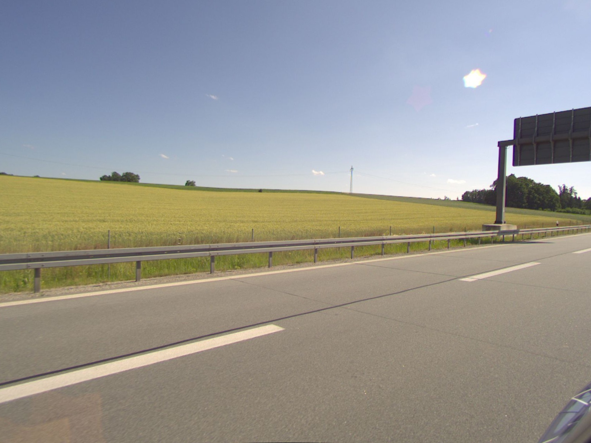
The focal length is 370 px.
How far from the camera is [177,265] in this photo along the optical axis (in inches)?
440

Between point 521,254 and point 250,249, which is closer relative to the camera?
point 250,249

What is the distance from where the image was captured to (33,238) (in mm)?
20792

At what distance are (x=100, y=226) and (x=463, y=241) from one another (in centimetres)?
2519

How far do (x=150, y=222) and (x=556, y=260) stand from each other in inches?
1139

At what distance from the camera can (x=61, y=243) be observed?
21.6 m

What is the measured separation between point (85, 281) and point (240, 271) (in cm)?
394

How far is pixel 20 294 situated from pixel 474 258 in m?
13.8

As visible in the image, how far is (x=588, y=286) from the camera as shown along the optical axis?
8.34 m

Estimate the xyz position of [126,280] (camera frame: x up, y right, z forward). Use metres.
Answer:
(-1.44, -4.25, 9.18)

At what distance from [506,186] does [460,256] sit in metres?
21.2

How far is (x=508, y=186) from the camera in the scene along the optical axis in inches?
1257

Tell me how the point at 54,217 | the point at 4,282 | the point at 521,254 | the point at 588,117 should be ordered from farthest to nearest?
1. the point at 54,217
2. the point at 588,117
3. the point at 521,254
4. the point at 4,282

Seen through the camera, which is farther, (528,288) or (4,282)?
(4,282)

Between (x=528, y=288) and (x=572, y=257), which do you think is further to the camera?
(x=572, y=257)

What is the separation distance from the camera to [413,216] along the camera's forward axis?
6386 centimetres

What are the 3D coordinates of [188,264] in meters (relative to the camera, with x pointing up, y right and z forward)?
(-1.29, -3.33, 11.32)

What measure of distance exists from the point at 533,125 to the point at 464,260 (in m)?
24.0

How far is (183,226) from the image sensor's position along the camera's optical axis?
29550 millimetres

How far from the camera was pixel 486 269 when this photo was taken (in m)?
10.8

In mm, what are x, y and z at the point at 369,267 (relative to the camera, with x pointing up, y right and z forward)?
(-1344, 2274, 11265)

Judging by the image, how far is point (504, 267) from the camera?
1138cm

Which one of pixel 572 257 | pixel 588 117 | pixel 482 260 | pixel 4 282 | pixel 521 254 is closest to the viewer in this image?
pixel 4 282
